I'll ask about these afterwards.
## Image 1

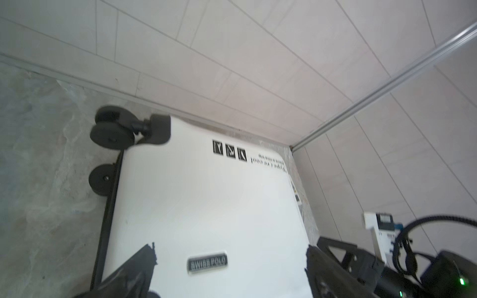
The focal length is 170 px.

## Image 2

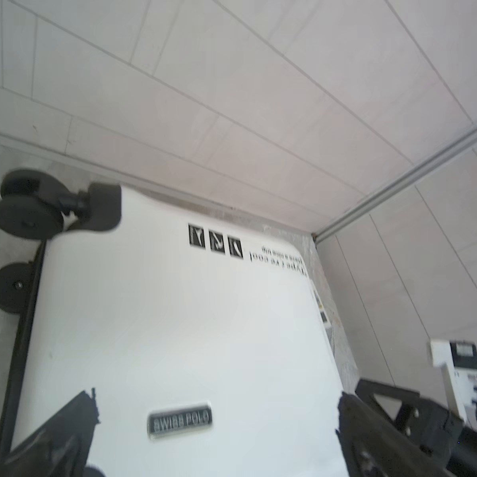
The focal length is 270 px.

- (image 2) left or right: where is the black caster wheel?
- left
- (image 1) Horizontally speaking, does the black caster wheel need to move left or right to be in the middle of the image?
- right
